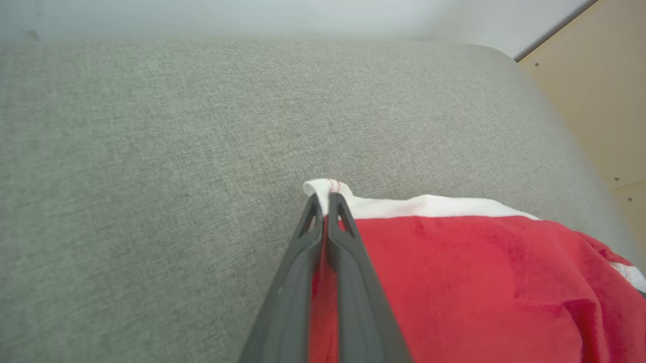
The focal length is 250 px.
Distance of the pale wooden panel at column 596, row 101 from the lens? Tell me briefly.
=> I'd estimate 585 mm.
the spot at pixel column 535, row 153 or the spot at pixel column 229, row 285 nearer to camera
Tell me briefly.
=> Going with the spot at pixel column 229, row 285.
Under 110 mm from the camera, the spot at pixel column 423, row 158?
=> no
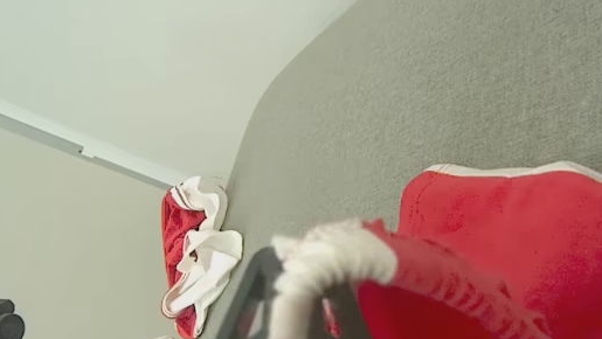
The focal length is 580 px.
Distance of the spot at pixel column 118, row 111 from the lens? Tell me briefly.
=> I'd estimate 1121 mm.
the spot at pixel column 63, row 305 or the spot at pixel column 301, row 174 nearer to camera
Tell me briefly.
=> Going with the spot at pixel column 301, row 174.
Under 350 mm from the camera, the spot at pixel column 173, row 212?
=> no
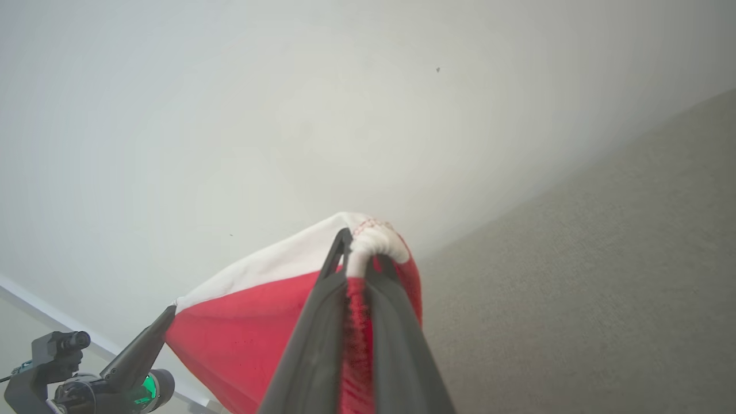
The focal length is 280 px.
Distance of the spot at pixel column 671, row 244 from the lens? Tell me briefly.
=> I'd estimate 213 mm.
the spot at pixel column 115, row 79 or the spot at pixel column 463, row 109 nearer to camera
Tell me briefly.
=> Going with the spot at pixel column 463, row 109.
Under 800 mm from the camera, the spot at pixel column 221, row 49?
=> yes
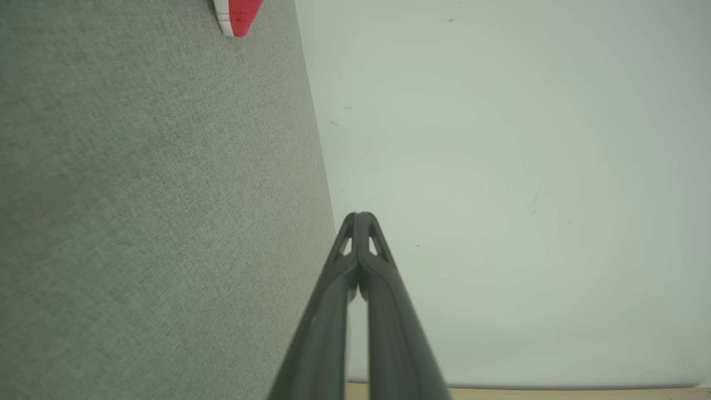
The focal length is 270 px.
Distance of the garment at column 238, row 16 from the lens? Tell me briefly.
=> I'd estimate 186 mm.
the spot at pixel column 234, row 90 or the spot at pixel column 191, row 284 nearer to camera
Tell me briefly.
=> Going with the spot at pixel column 191, row 284.
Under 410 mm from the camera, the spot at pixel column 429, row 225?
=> no
